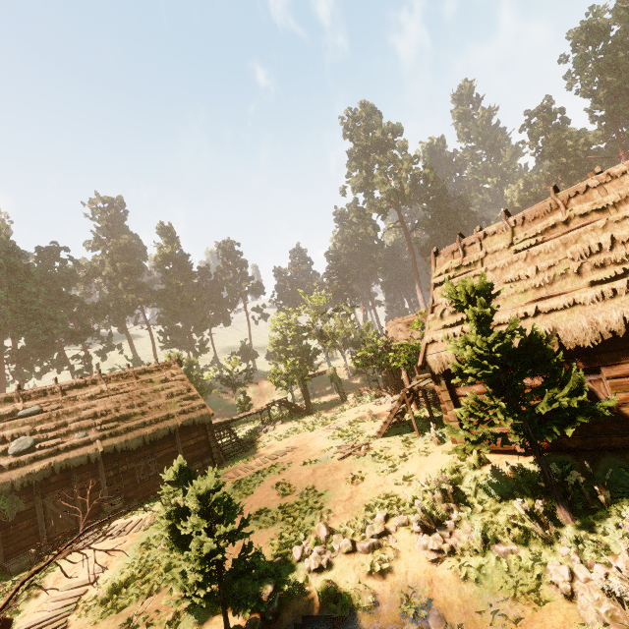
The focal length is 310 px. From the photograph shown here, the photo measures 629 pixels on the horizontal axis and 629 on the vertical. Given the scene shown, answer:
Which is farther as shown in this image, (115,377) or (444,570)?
(115,377)

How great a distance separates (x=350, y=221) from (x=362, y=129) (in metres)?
20.0

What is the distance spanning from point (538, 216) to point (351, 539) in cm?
1281

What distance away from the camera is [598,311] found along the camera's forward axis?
8.21 meters

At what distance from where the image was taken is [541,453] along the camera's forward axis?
719cm

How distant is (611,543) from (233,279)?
66.4 meters

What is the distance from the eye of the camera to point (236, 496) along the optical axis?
13859mm

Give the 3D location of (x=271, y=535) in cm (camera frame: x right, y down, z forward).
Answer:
(-143, 736, 1048)

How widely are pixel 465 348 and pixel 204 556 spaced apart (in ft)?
25.0

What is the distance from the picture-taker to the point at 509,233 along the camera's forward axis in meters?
12.2

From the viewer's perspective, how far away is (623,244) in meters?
8.88

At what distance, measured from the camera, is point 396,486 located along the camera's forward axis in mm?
11219

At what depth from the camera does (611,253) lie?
29.4 ft

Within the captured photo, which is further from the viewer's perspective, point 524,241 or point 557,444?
point 524,241

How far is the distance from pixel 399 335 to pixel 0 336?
42129 mm

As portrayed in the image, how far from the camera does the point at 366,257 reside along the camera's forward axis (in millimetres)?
73000

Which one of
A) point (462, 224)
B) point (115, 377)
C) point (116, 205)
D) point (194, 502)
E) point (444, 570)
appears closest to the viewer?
point (194, 502)

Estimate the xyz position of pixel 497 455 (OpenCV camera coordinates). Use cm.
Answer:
(614, 472, 1053)

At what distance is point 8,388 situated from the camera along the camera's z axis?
63.6 m

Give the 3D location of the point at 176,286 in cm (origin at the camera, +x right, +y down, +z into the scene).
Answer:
(-2501, -507, 5697)

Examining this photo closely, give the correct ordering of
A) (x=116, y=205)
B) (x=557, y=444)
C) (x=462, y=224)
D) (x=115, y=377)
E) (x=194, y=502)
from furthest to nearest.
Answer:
(x=116, y=205) > (x=462, y=224) > (x=115, y=377) > (x=557, y=444) > (x=194, y=502)

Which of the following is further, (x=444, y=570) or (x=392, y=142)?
(x=392, y=142)

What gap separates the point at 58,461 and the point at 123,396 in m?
4.91
